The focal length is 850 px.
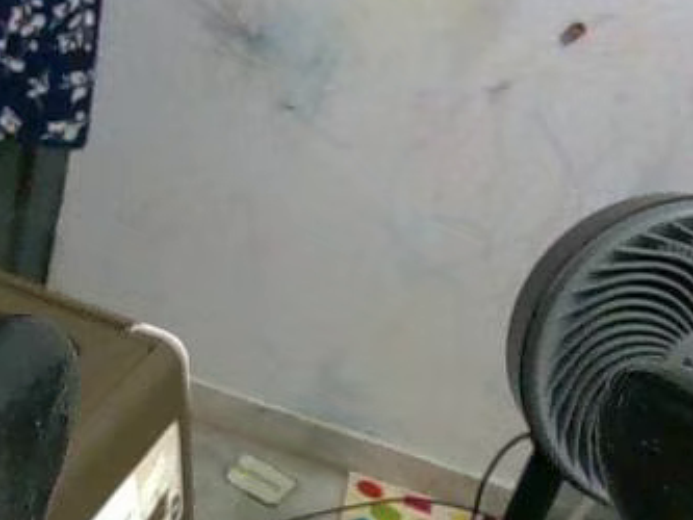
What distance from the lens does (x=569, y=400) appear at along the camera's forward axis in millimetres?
688

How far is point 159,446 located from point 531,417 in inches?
15.50

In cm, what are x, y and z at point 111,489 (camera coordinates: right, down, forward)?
(-9.2, 8.9, 31.7)

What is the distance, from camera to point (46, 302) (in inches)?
15.30

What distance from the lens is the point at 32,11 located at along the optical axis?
43.35 inches

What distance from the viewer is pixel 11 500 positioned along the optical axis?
0.248 feet

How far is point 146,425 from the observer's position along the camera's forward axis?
35.0 cm

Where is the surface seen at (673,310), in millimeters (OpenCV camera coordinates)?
(255, 41, 678)

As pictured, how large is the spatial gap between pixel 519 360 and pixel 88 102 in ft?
2.64

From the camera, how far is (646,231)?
659 millimetres

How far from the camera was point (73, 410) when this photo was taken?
3.91 inches

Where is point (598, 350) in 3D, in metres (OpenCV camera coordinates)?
(0.199, 0.073, 0.681)

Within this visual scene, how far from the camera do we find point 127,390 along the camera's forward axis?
34.6 cm

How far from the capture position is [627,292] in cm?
67.1
